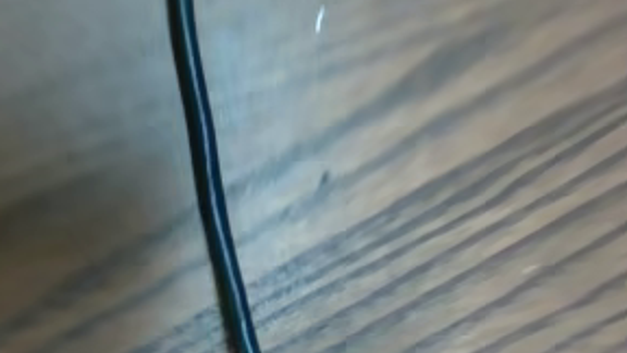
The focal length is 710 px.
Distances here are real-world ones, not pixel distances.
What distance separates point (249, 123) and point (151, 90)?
2.2 centimetres

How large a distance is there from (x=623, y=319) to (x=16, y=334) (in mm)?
140

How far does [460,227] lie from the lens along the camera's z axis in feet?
0.54

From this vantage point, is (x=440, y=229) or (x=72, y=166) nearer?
(x=72, y=166)

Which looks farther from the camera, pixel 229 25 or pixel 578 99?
pixel 578 99

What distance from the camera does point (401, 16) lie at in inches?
6.44

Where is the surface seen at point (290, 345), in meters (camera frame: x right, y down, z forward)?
(-0.005, 0.037, 0.154)

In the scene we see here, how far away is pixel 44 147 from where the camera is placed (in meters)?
0.14

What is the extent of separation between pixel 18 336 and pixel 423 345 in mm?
89

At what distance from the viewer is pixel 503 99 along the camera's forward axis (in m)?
0.17

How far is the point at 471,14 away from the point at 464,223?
47 millimetres

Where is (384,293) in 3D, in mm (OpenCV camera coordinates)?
(15, 26, 160)

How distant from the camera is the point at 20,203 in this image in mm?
139

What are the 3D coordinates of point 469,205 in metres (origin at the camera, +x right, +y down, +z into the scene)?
(0.034, 0.007, 0.167)

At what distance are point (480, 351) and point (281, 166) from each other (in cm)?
6.3

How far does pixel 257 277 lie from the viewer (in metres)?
0.15

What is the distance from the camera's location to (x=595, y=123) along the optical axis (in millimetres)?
176

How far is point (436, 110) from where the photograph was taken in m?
0.17

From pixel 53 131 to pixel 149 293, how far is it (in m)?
0.04

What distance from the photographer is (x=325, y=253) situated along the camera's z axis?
0.16 metres
